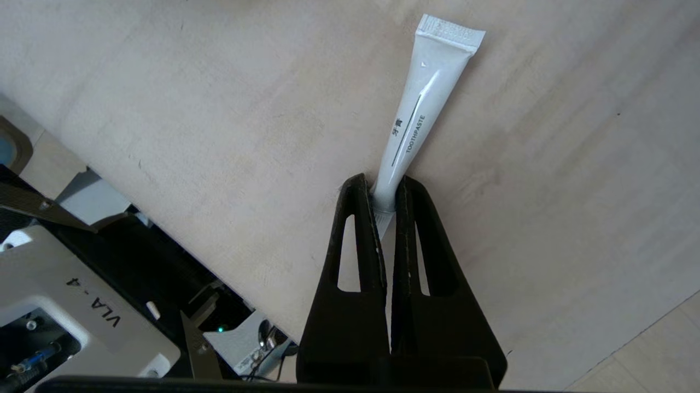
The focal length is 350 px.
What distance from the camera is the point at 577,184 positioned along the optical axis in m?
0.12

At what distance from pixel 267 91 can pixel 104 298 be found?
33.3 cm

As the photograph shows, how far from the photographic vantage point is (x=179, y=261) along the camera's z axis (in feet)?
1.55

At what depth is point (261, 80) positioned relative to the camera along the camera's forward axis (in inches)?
4.82

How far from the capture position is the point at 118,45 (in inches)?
4.91

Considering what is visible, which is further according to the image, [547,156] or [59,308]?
[59,308]

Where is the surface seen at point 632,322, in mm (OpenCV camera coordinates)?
(104, 47, 129)

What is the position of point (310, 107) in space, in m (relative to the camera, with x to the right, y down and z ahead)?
(-0.014, -0.031, 0.123)

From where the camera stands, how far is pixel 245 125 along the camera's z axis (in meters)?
0.13

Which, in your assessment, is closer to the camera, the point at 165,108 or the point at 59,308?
the point at 165,108

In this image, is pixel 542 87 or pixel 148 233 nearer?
pixel 542 87

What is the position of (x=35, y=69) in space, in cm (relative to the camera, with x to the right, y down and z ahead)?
(-11.8, -4.7, 13.1)

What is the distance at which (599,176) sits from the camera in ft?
0.39

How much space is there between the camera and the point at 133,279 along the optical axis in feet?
1.25

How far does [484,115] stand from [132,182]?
0.442ft

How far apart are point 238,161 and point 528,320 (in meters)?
0.12

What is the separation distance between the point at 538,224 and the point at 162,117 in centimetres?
14.1

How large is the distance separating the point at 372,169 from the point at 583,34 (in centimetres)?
7.9

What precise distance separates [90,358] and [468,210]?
1.104 feet

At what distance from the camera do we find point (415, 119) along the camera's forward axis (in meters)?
0.11

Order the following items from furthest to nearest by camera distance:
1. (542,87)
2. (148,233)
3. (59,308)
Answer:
(148,233) > (59,308) > (542,87)

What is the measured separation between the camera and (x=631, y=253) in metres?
0.12

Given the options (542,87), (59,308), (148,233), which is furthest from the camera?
(148,233)
